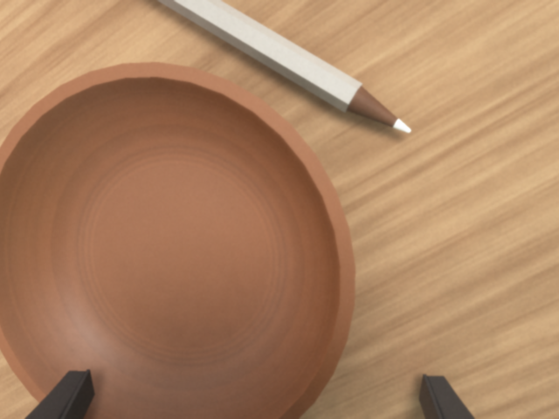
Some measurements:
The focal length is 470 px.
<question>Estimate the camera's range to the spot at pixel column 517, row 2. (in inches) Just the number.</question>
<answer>3.9</answer>
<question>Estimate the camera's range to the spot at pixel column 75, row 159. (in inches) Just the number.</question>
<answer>4.6</answer>
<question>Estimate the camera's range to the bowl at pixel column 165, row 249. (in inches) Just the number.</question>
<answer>4.7</answer>
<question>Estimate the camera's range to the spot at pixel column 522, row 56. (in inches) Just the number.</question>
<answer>4.0</answer>
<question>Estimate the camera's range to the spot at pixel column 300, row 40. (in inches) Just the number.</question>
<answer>4.3</answer>
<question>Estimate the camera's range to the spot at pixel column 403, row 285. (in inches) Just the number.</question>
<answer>4.4</answer>
